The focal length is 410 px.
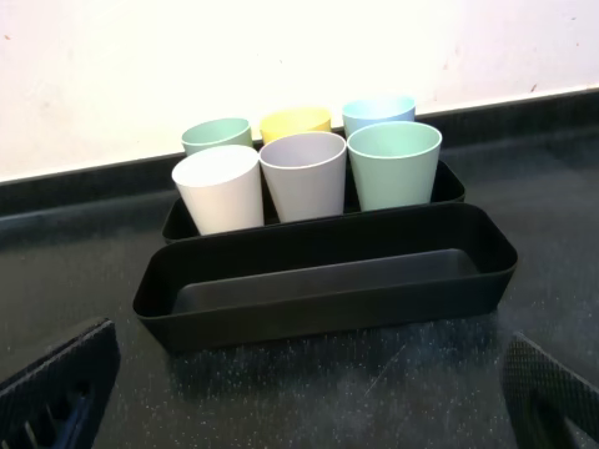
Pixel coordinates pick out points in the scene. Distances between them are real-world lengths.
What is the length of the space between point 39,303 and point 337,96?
1.201ft

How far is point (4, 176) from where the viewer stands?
0.493m

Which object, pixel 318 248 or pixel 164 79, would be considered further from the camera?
pixel 164 79

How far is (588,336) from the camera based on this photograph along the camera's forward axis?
0.255 m

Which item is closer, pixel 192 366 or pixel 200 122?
pixel 192 366

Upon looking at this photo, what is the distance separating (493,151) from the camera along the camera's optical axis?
0.472 m

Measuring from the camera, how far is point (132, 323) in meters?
0.319

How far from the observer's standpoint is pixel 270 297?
0.321 metres

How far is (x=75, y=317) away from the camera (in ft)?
1.096

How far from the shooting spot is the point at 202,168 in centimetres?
35.9

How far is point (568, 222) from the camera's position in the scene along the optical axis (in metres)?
0.350

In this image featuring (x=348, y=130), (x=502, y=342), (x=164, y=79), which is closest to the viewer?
(x=502, y=342)

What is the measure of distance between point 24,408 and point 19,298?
37.4 centimetres

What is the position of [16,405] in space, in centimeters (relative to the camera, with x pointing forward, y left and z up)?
(6.3, 4.5, -2.9)

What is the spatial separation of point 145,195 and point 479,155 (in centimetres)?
40.5

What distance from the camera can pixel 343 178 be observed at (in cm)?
33.3

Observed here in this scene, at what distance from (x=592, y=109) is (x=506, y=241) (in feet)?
1.012

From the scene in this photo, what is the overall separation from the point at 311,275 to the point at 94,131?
322 millimetres

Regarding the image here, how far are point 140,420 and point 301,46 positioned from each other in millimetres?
373

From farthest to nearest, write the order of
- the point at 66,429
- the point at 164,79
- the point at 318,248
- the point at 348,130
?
the point at 164,79 > the point at 348,130 > the point at 318,248 > the point at 66,429

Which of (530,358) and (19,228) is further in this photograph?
(19,228)

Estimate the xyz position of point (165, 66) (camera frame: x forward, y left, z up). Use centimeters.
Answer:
(43.4, 14.6, 17.1)

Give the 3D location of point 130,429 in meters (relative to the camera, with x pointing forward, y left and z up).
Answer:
(0.242, 0.103, -0.125)
